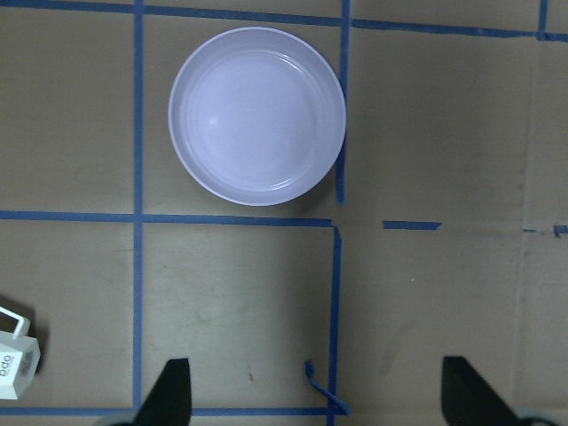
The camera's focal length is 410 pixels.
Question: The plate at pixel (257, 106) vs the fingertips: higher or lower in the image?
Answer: higher

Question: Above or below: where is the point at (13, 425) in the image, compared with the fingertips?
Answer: below

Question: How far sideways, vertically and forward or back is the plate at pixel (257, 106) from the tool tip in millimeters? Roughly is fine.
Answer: left 47 mm, then up 150 mm, then forward 345 mm

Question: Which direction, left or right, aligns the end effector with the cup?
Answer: left

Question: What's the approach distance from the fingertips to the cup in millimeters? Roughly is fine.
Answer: 275 mm

